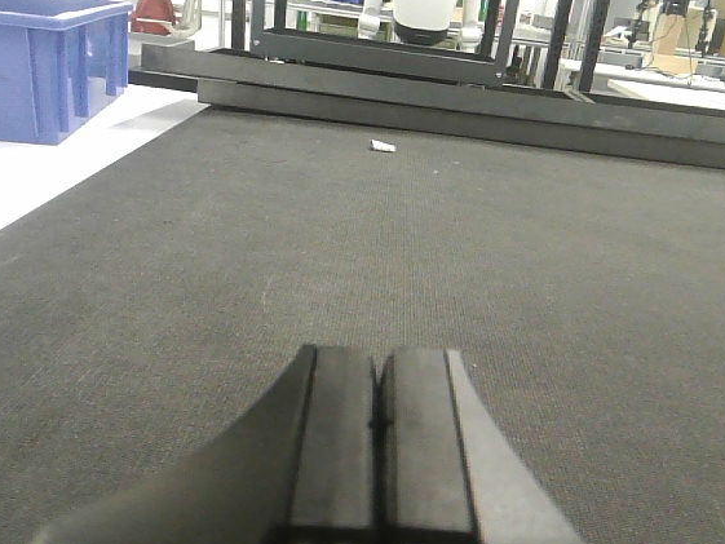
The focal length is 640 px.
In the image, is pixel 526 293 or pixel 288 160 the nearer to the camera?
pixel 526 293

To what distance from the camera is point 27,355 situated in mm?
347

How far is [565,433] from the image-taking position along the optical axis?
0.340 m

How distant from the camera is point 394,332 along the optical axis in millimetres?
416

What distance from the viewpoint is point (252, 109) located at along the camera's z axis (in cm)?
100.9

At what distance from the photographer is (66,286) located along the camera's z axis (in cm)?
42.4

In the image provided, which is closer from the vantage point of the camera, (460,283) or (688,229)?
(460,283)

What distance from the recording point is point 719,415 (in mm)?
373

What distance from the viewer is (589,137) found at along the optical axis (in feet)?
3.200

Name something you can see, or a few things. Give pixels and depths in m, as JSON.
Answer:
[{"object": "blue bin", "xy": [39, 65], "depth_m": 0.776}]

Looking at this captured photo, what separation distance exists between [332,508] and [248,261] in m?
0.426

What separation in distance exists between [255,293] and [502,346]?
17.1cm

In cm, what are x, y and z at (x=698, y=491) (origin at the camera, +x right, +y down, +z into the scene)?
(16.2, 10.6, 31.1)

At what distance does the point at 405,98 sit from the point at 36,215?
594 mm

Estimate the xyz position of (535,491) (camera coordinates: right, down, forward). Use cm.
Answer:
(2.1, 2.7, 8.0)

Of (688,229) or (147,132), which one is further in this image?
(147,132)

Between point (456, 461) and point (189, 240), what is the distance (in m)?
0.459

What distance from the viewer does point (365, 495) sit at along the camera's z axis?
0.252 ft
